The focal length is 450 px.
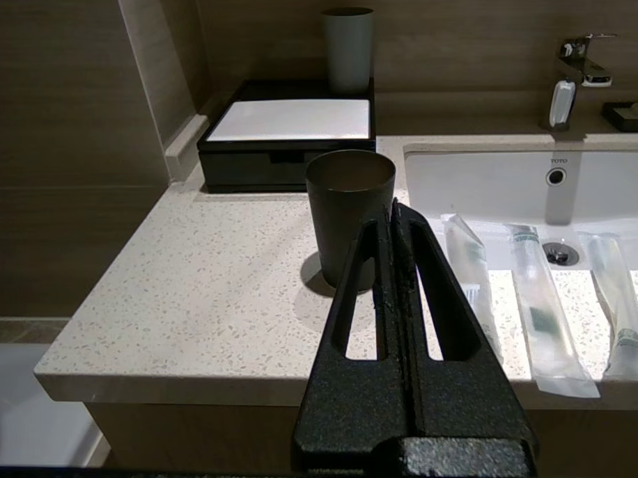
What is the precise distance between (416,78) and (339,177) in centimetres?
41.7

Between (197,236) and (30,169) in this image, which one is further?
(30,169)

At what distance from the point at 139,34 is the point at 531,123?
58.2 cm

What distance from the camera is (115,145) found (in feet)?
2.013

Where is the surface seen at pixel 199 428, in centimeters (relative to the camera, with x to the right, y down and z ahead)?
(-11.2, 18.0, 43.5)

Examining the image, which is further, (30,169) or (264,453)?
(30,169)

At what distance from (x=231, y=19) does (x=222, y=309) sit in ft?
1.725

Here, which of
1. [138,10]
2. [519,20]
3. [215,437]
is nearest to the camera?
[215,437]

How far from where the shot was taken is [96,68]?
557 millimetres

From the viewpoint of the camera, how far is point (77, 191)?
26.22 inches

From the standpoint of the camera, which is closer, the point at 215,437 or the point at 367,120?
the point at 215,437

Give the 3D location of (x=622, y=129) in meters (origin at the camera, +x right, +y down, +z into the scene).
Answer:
(0.472, -0.171, 0.666)

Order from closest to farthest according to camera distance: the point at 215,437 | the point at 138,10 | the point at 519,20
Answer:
the point at 215,437, the point at 138,10, the point at 519,20

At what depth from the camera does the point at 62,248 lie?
0.736m

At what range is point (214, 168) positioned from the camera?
0.583 metres

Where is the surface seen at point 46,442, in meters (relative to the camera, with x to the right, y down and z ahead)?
(-0.349, 0.262, 0.602)

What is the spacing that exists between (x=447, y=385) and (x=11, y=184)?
75.8 cm

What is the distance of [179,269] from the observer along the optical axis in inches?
18.90

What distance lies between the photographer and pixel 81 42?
0.541 metres

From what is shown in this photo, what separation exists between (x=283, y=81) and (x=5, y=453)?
65.6 centimetres

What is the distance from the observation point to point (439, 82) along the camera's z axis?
745 mm

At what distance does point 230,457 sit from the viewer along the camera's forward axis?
47.3 centimetres

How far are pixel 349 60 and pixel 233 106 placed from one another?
184 mm
